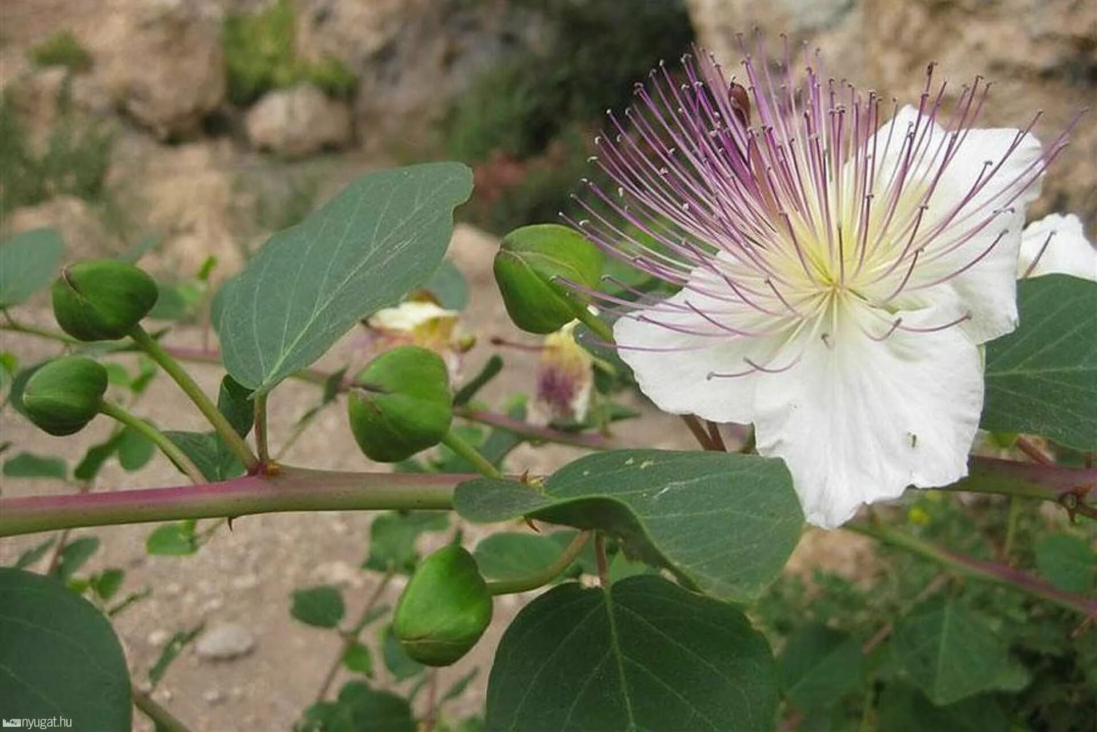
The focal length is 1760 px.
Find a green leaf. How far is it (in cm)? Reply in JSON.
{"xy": [665, 513], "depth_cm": 20.6}
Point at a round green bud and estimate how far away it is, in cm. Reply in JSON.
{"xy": [443, 608], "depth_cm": 22.0}
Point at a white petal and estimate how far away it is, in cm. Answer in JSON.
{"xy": [969, 221], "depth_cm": 23.8}
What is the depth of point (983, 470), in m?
0.240
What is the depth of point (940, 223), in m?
0.238
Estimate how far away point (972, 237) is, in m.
0.233
